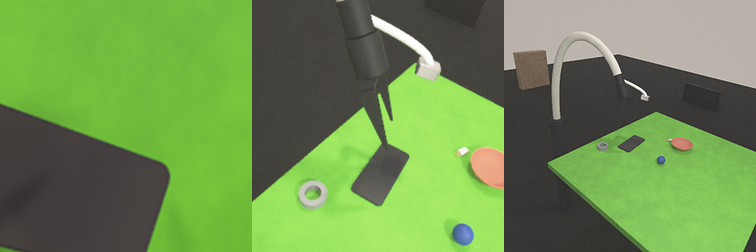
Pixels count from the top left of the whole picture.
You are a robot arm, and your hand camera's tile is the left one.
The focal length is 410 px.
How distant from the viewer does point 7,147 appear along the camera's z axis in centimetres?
21.4

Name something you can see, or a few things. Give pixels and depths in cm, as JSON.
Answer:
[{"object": "phone", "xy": [26, 184], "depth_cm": 21.9}]

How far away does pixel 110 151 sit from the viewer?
0.801 ft

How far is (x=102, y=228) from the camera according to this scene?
241 millimetres

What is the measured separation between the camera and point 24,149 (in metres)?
0.219

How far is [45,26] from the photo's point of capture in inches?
9.25

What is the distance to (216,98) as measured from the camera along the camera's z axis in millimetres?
291
